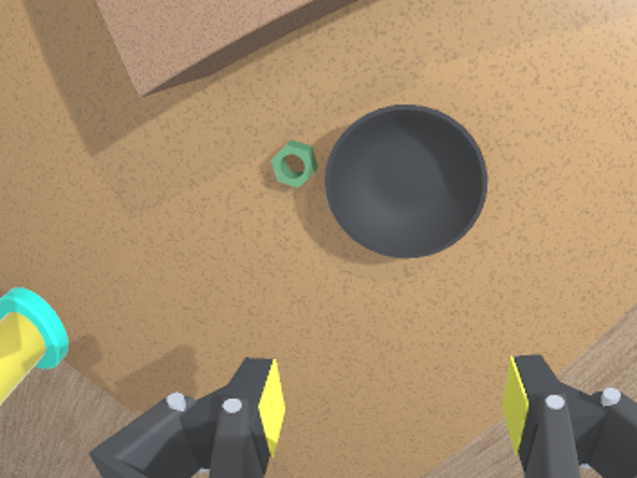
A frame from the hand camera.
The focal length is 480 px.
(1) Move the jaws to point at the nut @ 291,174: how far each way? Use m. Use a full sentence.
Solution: The gripper is lined up with the nut @ 291,174 once it moves 0.066 m to the left and 0.005 m up.
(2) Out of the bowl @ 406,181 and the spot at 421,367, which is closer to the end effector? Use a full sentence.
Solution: Between the bowl @ 406,181 and the spot at 421,367, my fingertips are closest to the bowl @ 406,181.
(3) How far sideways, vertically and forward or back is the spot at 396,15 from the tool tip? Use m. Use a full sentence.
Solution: The displacement from the fingertips to the spot at 396,15 in the end-effector frame is 0.003 m to the right, 0.106 m up and 0.195 m forward.
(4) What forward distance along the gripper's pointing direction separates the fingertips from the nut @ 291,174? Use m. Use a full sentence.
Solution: The forward offset of the nut @ 291,174 from the gripper's fingertips along the gripper's pointing direction is 0.195 m.
